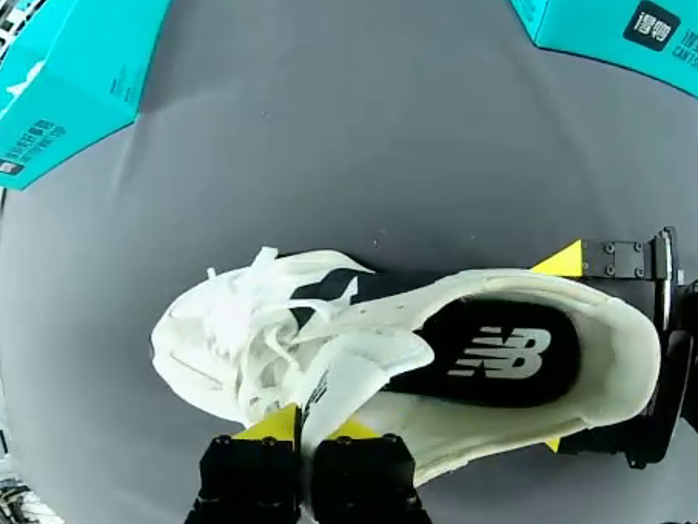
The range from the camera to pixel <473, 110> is 21 centimetres.
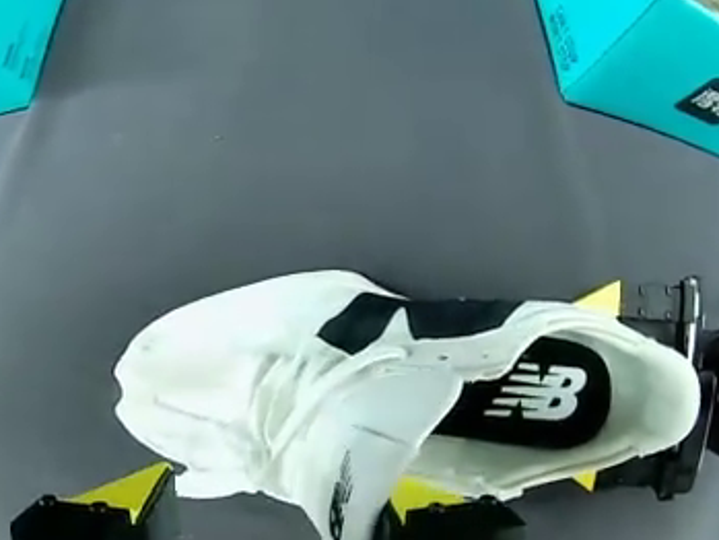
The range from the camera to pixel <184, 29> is 26 centimetres.
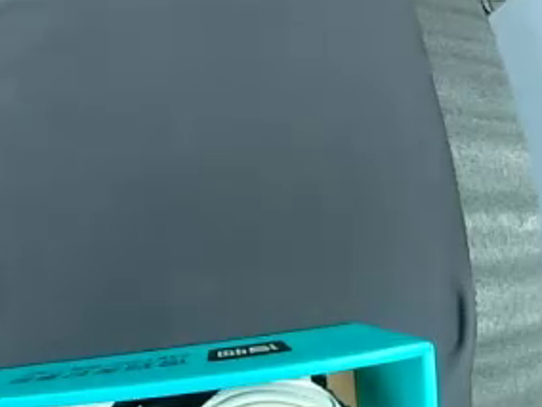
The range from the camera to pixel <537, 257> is 40 centimetres.
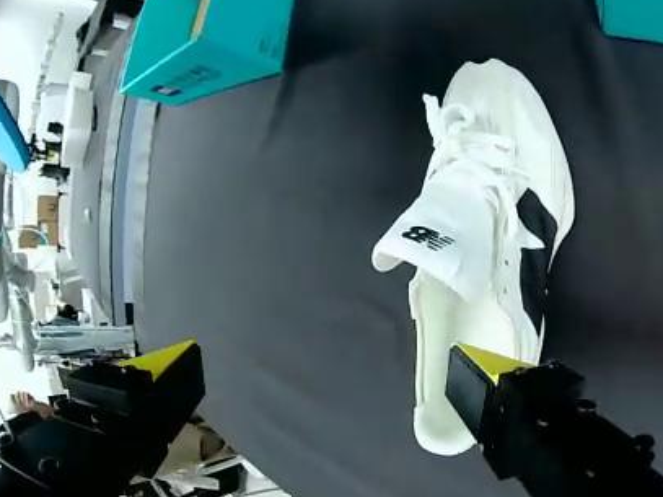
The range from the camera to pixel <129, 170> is 107 centimetres.
